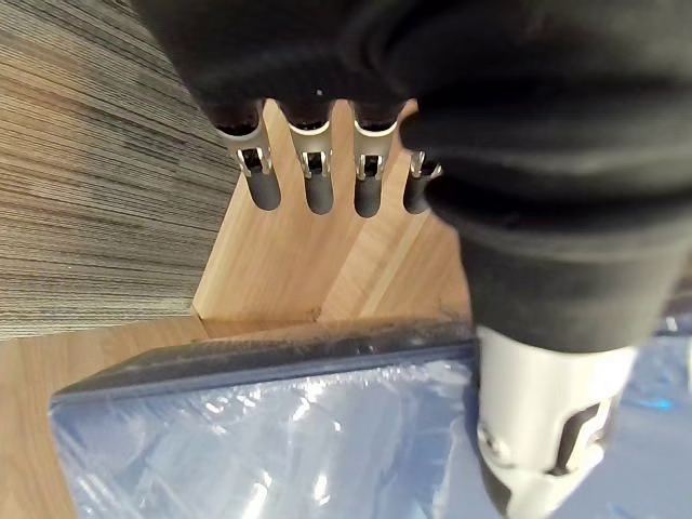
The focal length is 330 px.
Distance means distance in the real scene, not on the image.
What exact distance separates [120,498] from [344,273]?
2.784 feet

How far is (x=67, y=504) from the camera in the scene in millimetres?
389

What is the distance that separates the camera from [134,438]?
0.080m

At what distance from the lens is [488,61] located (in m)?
0.044

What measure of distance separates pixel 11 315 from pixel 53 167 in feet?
0.918

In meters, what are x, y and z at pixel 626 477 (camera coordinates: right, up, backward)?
(0.082, -0.063, -0.099)

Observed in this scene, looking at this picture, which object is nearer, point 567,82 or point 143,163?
point 567,82

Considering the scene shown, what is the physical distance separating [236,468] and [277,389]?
2.2 centimetres

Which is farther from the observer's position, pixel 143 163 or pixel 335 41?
pixel 143 163

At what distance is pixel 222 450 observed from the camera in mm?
81

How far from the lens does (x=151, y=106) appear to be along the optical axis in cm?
54.4

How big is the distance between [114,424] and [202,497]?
28 millimetres

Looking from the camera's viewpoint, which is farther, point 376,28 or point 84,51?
point 84,51

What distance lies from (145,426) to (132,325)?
2.322ft

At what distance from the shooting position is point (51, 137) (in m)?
0.485

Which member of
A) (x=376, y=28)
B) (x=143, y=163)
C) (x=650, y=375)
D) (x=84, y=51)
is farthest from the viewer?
(x=143, y=163)

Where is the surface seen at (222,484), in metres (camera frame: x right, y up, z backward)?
(-0.034, -0.054, -0.082)

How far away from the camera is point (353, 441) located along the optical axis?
0.086m

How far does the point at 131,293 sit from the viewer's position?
679mm

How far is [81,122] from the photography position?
49.8cm

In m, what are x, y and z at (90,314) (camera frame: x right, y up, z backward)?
(-0.525, -0.089, -0.648)

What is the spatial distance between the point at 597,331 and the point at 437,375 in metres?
0.037

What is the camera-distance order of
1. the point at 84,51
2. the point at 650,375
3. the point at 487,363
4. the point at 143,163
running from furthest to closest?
the point at 143,163 > the point at 84,51 > the point at 650,375 > the point at 487,363
